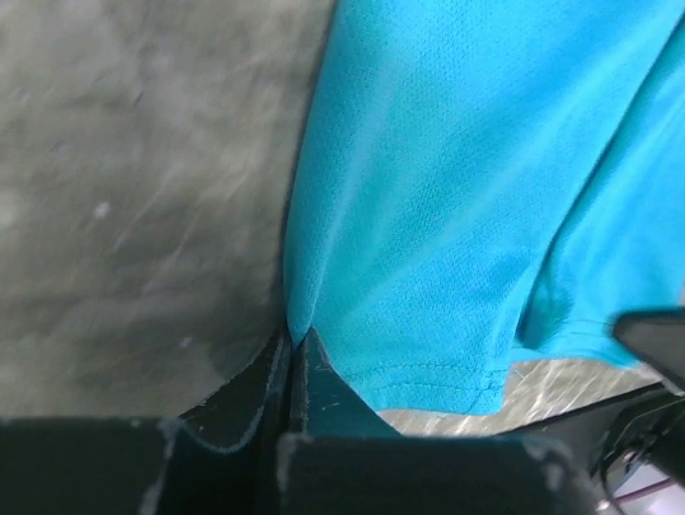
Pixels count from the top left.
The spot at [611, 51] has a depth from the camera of 16.2 cm.
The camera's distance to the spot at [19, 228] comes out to 9.5 cm.
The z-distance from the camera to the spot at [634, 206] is 22.4 cm.
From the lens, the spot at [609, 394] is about 35.8 cm away.
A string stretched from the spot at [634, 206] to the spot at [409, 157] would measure 13.6 cm.
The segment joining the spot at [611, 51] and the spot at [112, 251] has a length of 15.9 cm.
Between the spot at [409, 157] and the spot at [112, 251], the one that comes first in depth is the spot at [112, 251].
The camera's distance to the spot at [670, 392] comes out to 43.8 cm.
